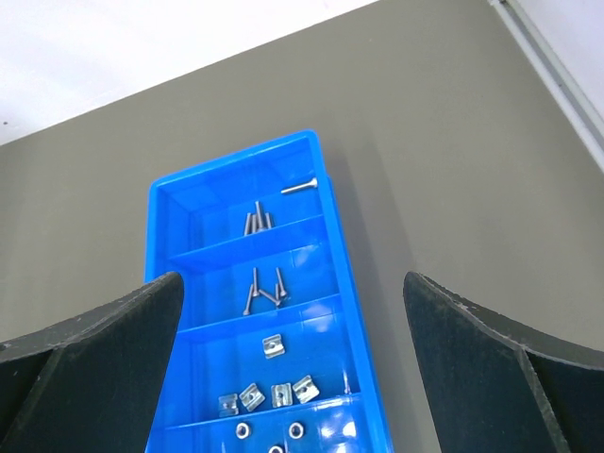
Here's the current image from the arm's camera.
Q1. Out of the spot at pixel column 310, row 410 and the spot at pixel column 106, row 79, which one is the farther away? Format: JSON
A1. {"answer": "spot at pixel column 106, row 79"}

Q2. I'd like the distance from the camera to the spot at pixel column 495, row 131. Give it in centimetres. A rough figure will do. Format: JSON
A2. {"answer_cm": 42}

Q3. which one closer to camera, the spot at pixel column 93, row 151 or the spot at pixel column 302, row 306? Format: JSON
A3. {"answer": "spot at pixel column 302, row 306"}

Q4. Is the spot at pixel column 477, row 243 nearer to the point the photo was taken from than the spot at pixel column 65, row 191? Format: JSON
A4. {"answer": true}

Q5. Estimate the true distance between the spot at pixel column 93, row 151 and the spot at pixel column 310, row 410. Give it in centimetres. A rough figure will do. Format: JSON
A5. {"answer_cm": 53}

Q6. Judging from the image, how far is the spot at pixel column 495, row 131 from the spot at pixel column 65, row 191 (centimetres)? A rough figure will do. Format: JSON
A6. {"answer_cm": 63}

